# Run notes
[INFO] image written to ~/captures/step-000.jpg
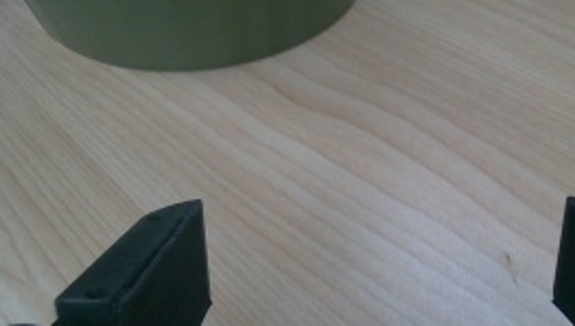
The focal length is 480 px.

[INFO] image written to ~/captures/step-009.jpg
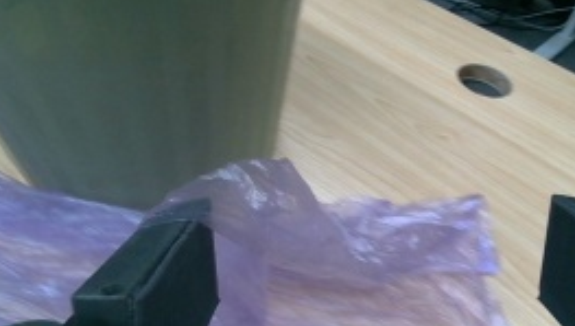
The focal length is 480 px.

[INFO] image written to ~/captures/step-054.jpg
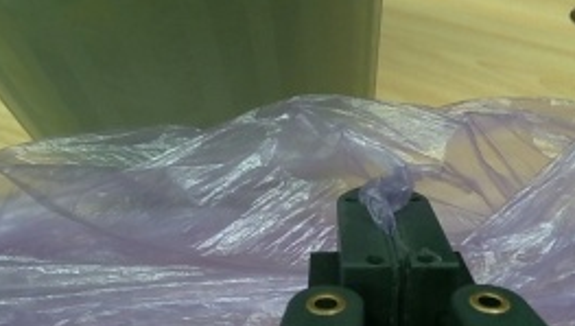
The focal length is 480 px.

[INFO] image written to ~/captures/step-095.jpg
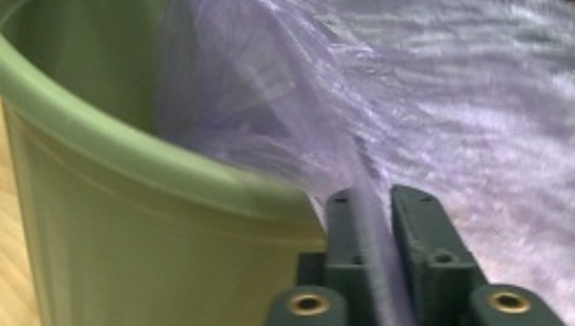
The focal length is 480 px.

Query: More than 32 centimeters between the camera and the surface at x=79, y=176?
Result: No
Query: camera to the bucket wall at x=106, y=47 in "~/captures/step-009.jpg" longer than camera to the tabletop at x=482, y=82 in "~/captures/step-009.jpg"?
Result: No
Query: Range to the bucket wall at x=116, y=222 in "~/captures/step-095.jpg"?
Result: 16 centimeters
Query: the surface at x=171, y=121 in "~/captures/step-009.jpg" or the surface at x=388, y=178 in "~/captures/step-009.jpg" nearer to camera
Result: The surface at x=171, y=121 in "~/captures/step-009.jpg"
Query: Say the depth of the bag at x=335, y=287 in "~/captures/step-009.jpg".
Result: 25 centimeters
